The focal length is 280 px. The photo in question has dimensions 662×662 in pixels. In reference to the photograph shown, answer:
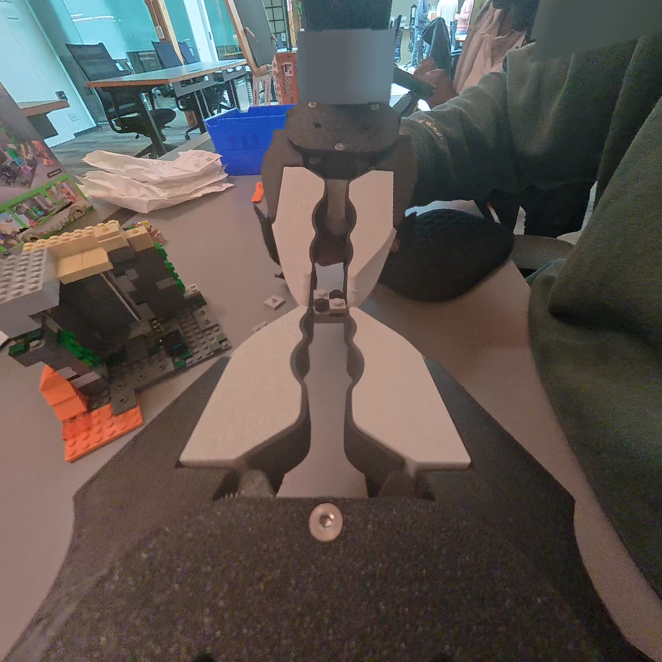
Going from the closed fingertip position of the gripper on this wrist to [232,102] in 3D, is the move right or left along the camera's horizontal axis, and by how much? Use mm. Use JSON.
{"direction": "left", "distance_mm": 1422}

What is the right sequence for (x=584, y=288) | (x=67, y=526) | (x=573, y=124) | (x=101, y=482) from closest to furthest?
(x=101, y=482)
(x=67, y=526)
(x=584, y=288)
(x=573, y=124)

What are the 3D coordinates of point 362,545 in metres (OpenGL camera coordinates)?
(0.005, -0.036, -0.046)

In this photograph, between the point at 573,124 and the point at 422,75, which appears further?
the point at 422,75

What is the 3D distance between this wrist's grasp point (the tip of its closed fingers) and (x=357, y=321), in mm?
32

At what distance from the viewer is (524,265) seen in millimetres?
386

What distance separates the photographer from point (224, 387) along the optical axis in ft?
0.268

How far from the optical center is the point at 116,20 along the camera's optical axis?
4025 mm

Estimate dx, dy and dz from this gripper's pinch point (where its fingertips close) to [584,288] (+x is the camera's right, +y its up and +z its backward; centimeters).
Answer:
(19.7, 2.3, -7.0)

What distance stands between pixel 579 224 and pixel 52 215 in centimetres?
125.9

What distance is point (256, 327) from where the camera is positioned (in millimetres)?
270

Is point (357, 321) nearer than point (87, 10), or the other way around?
point (357, 321)

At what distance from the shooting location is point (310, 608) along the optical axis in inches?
1.57

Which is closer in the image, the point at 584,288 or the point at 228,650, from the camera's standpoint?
the point at 228,650

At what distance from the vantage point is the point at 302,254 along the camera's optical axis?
149mm

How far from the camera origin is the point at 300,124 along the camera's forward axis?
17.4cm

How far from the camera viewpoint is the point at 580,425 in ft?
0.581

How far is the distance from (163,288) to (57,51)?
21.505ft

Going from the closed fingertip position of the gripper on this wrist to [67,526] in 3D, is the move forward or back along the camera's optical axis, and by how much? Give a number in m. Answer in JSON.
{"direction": "forward", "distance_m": 0.021}

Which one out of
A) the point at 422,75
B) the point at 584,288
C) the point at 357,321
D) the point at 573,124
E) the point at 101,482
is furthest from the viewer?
the point at 422,75

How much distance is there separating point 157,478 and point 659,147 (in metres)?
0.299

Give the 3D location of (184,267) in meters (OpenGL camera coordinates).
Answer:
(-0.188, 0.081, -0.356)

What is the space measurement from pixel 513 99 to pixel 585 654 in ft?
1.331

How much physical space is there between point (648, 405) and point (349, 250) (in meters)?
0.179

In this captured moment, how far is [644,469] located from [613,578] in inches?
2.18

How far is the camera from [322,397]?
21.5 centimetres

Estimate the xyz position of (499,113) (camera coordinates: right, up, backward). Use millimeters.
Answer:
(176, 228, -291)
